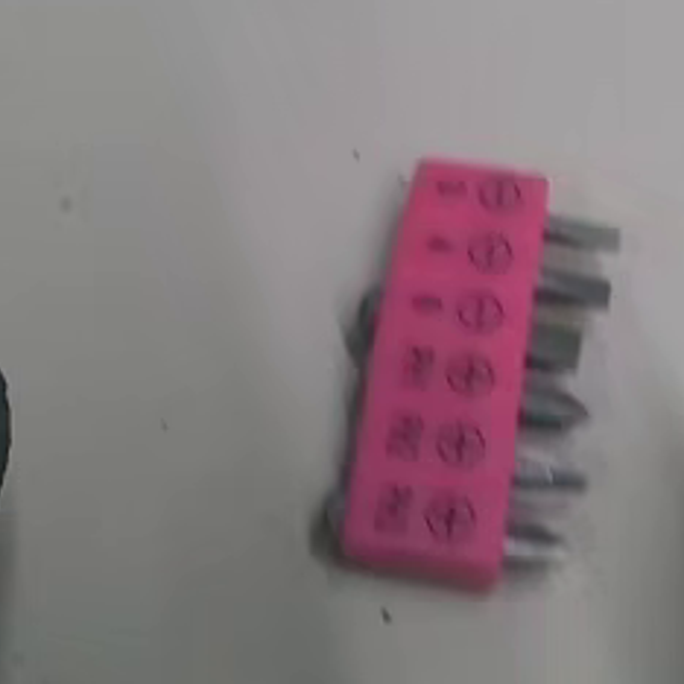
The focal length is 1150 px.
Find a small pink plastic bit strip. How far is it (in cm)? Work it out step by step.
Pixel: (466, 340)
Edges: (365, 362), (562, 388)
Size in the image = √((562 - 365)² + (388 - 362)²) = 199 px
Actual size ≈ 2.1 cm
Depth = focal length · actual size / size in the image = 1150 · 2.1 / 199 = 12.1 cm
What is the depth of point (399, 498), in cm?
11.1
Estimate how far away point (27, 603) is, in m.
0.111
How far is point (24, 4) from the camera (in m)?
0.156
